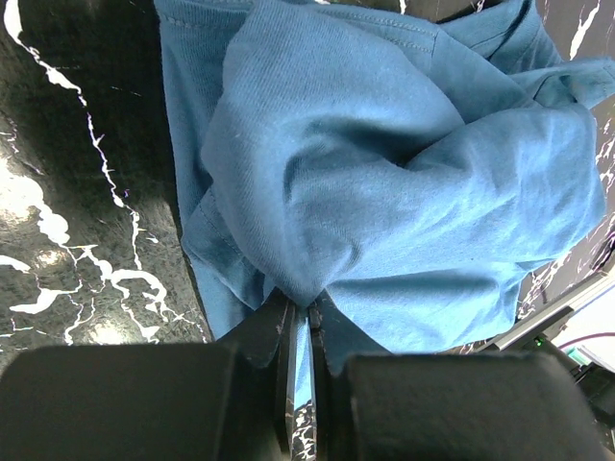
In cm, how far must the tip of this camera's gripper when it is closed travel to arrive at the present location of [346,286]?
2.0

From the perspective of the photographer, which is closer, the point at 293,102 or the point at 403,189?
the point at 293,102

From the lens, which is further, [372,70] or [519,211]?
[519,211]

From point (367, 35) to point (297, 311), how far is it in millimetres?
89

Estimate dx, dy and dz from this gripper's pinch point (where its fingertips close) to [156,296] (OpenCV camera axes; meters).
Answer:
(-0.069, 0.010, 0.023)

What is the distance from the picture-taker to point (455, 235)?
0.525ft

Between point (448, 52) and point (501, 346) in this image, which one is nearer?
point (448, 52)

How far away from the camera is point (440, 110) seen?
0.14 metres

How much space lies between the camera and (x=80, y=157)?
126 millimetres

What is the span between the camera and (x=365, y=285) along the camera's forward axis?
0.17m

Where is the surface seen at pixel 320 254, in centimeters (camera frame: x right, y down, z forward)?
(0.4, 0.6, 12.2)

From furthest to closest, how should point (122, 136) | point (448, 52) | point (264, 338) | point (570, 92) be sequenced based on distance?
point (570, 92)
point (448, 52)
point (122, 136)
point (264, 338)

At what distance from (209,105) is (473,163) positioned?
0.10 metres

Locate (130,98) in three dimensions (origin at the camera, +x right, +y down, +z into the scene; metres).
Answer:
(-0.060, -0.045, 0.124)

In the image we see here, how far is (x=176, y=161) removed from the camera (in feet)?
0.45

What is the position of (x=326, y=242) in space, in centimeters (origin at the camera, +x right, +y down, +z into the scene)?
(0.6, 0.3, 12.4)

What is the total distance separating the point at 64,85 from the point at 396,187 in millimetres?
111

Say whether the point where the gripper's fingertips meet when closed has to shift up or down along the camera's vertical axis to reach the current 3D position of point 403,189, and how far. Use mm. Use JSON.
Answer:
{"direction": "up", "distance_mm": 35}

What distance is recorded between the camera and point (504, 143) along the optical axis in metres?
0.15

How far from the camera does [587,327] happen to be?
63.1 centimetres

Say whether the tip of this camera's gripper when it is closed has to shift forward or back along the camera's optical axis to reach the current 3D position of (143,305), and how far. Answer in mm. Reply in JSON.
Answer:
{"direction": "forward", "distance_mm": 22}

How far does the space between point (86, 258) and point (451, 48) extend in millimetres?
178

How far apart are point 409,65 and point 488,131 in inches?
1.81

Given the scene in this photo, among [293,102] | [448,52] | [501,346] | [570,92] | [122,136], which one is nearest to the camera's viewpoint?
[293,102]

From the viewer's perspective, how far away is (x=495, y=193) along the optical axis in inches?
6.02

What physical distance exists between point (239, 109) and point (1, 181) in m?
0.08

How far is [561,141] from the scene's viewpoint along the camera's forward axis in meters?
0.17
